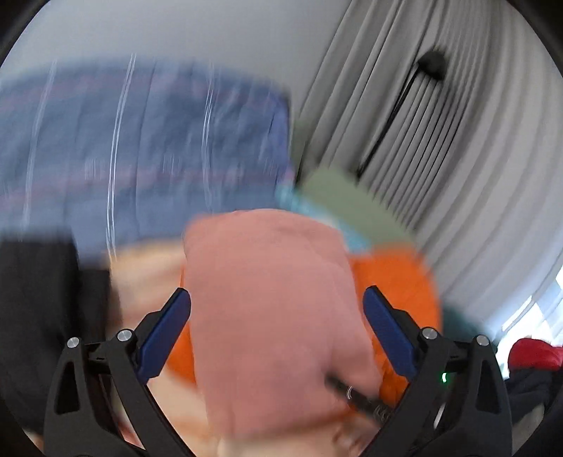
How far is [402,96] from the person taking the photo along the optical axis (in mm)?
703

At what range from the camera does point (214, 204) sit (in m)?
0.666

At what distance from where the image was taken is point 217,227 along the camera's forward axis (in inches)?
9.59

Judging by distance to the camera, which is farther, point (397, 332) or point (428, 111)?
point (428, 111)

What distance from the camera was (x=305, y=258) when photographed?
8.55 inches

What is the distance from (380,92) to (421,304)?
3.215 ft

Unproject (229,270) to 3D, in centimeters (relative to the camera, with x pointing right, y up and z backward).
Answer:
(-4.5, -4.3, -20.1)

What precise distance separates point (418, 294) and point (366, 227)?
0.496 m

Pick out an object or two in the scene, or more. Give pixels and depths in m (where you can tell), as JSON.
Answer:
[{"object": "pink fleece garment", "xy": [274, 302], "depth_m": 0.182}, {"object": "green pillow", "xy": [345, 200], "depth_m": 0.815}, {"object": "blue striped quilt", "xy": [141, 158], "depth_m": 0.525}, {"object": "floor lamp", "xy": [431, 67]}, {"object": "black garment", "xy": [46, 299]}]

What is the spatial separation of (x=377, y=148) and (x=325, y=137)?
12.65 inches

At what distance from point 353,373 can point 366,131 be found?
1.033 m

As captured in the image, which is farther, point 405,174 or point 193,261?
point 405,174

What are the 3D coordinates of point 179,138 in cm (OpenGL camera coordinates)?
(-31.6, 28.7, -60.4)

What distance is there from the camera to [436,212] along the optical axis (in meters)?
0.754

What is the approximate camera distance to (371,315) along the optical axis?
0.329 feet

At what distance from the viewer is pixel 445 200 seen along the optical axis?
0.714 metres

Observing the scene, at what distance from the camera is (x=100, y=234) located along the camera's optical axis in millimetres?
412
